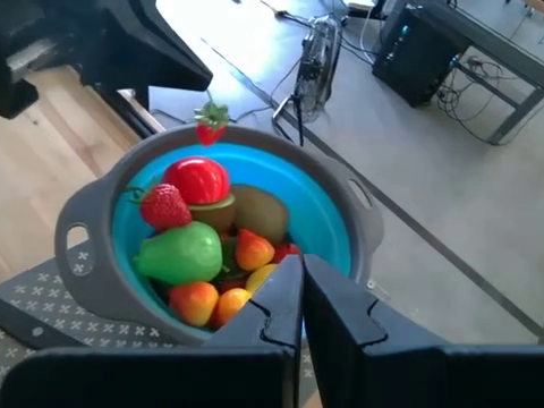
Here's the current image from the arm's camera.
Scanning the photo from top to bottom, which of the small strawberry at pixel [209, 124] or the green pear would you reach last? The green pear
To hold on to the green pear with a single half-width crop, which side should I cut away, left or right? Right
